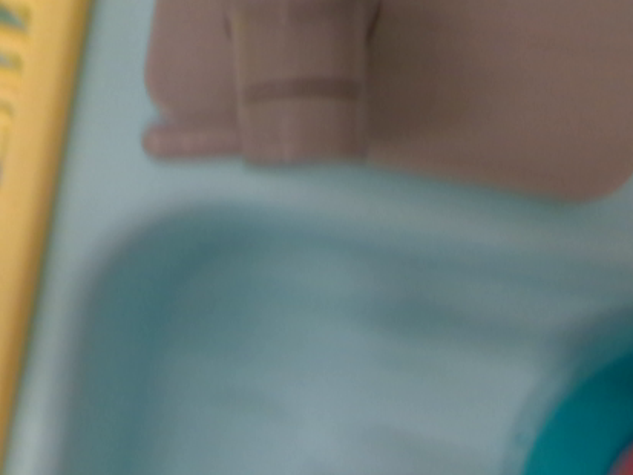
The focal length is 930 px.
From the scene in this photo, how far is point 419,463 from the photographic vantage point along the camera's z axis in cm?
23.0

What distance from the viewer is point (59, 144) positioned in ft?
0.543

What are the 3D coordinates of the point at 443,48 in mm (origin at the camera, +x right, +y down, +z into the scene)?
(20, -30, 155)

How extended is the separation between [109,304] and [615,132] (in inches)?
3.79

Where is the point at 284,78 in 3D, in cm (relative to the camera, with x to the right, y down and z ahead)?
(-0.4, -2.0, 12.0)

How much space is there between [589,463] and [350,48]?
0.428 ft

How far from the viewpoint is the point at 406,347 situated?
0.758 feet

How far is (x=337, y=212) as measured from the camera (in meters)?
0.171

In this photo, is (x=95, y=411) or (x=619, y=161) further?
(x=95, y=411)

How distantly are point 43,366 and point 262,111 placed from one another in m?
0.074

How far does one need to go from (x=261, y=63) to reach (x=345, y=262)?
0.369 ft

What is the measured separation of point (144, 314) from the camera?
0.668ft

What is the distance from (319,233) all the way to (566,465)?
8.0 centimetres

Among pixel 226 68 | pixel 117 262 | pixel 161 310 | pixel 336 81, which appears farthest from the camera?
pixel 161 310

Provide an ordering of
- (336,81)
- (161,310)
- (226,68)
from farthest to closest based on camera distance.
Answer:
(161,310)
(226,68)
(336,81)

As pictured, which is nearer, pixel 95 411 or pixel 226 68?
pixel 226 68

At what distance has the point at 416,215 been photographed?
170mm

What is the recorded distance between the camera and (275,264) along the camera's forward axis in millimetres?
229

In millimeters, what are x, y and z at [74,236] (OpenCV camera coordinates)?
(-44, 0, 167)

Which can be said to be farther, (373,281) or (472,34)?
(373,281)

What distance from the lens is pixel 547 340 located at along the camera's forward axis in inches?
9.10

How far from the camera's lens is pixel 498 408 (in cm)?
23.1
